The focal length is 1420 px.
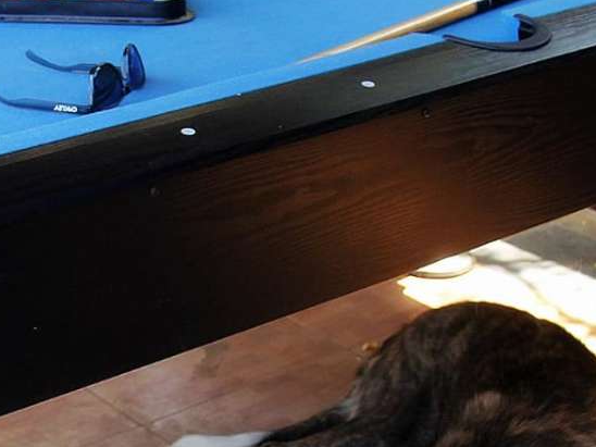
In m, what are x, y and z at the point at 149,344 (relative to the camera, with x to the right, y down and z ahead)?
(-0.18, 0.15, 1.72)

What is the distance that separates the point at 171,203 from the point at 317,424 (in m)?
1.21

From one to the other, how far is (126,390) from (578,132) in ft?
4.14

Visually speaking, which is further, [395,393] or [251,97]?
[395,393]

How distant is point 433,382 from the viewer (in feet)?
8.71

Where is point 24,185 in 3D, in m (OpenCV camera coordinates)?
(-0.30, -0.04, 1.54)

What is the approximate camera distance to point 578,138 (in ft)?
7.03

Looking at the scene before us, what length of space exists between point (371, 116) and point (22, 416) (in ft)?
4.49

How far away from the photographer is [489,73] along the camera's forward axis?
1.95m

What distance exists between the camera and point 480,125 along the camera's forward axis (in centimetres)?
199

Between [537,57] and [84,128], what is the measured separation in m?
0.68

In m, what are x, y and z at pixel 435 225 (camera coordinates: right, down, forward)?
(0.19, 0.00, 2.01)

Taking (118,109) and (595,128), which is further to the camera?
(595,128)

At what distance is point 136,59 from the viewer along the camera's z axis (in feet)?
6.51

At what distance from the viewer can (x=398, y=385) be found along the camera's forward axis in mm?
2694

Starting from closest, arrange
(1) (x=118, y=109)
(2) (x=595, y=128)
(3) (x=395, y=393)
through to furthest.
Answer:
1. (1) (x=118, y=109)
2. (2) (x=595, y=128)
3. (3) (x=395, y=393)

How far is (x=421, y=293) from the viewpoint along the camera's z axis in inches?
139

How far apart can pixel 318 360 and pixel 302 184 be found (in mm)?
1434

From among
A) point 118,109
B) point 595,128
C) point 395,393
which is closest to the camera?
point 118,109

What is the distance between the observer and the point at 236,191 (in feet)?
5.66

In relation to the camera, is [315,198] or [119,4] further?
[119,4]

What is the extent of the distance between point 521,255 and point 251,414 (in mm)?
1131

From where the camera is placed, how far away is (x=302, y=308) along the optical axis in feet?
6.16
